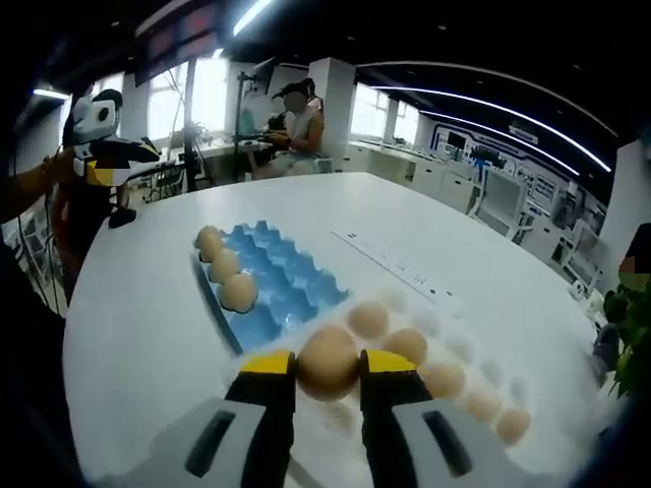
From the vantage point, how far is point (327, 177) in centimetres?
87.5

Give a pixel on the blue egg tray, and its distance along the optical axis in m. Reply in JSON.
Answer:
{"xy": [290, 275], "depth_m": 0.277}

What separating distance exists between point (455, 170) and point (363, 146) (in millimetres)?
1424

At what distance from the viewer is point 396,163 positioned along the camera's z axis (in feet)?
10.791

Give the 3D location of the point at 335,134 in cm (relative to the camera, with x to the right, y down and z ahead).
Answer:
(14.7, -248.3, 409.6)

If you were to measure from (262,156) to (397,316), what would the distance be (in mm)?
2249

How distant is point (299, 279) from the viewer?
0.261m

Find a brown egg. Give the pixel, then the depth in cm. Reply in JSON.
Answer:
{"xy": [328, 359], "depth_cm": 10.3}

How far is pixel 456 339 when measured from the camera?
0.677ft

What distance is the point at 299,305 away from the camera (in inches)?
9.42

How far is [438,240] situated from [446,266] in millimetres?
123

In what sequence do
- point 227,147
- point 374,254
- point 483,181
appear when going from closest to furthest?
point 374,254, point 483,181, point 227,147

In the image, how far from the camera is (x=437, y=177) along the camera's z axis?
220.7cm

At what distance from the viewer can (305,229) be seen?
45.0cm

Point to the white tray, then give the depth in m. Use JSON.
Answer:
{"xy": [432, 323], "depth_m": 0.228}

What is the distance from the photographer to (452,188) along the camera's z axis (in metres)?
2.104

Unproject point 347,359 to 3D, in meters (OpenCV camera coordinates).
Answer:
(0.010, 0.059, 0.105)

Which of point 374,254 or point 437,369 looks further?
point 374,254

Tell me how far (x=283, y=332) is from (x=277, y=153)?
2272 millimetres

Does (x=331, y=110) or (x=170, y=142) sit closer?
(x=170, y=142)
